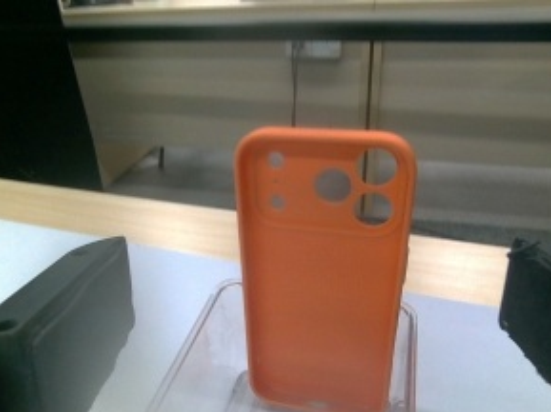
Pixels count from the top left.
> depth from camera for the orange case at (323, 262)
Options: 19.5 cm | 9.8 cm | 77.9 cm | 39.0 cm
19.5 cm
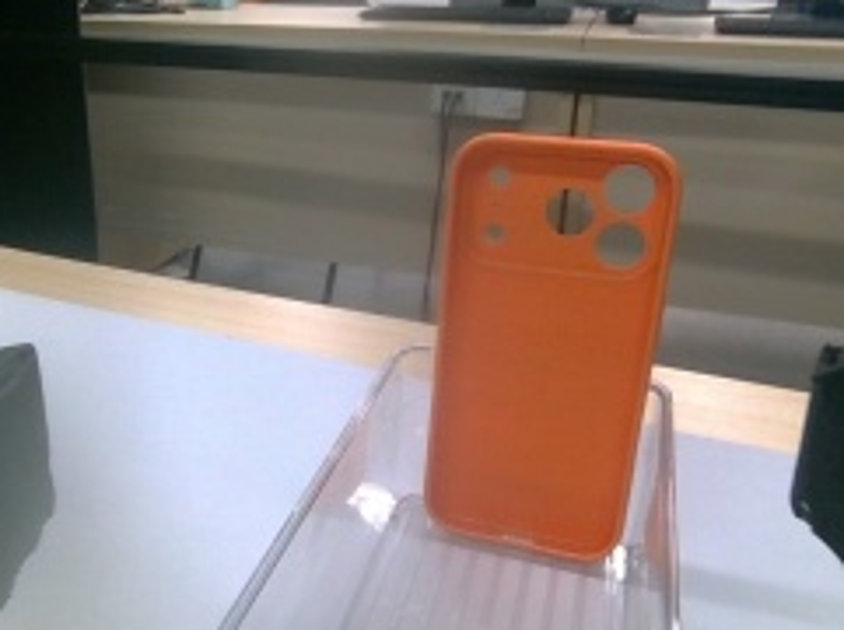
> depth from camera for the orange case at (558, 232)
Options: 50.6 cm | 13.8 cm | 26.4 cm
26.4 cm
